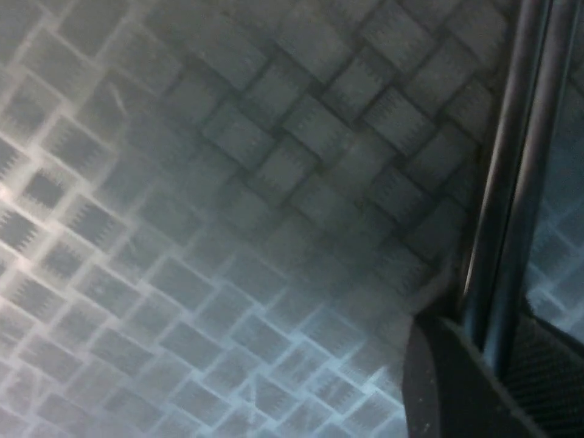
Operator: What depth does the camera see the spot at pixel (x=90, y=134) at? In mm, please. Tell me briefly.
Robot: In camera coordinates, the spot at pixel (x=90, y=134) has a depth of 105 millimeters.
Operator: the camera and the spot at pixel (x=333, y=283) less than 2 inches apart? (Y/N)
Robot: N
